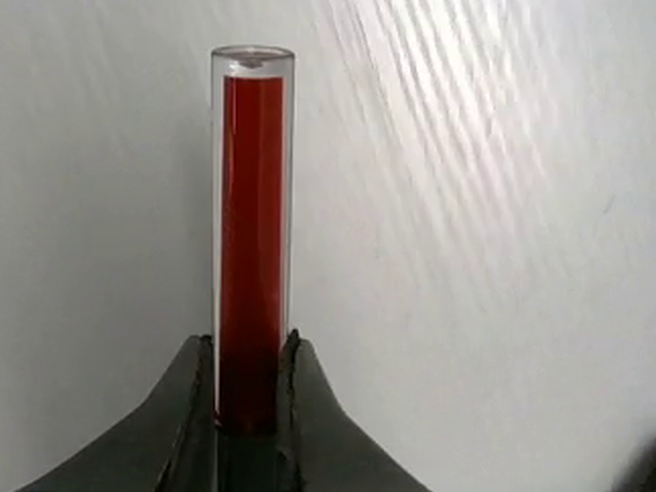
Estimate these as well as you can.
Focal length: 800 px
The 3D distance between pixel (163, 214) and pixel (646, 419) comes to 14.5 cm.
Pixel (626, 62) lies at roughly 20.9 cm from the camera.
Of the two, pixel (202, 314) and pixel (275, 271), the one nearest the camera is pixel (275, 271).
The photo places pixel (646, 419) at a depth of 22.5 cm.
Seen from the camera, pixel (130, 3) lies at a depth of 20.2 cm.
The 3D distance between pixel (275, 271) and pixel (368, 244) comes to 8.7 cm.
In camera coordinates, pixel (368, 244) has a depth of 21.4 cm.
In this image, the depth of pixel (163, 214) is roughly 21.1 cm.
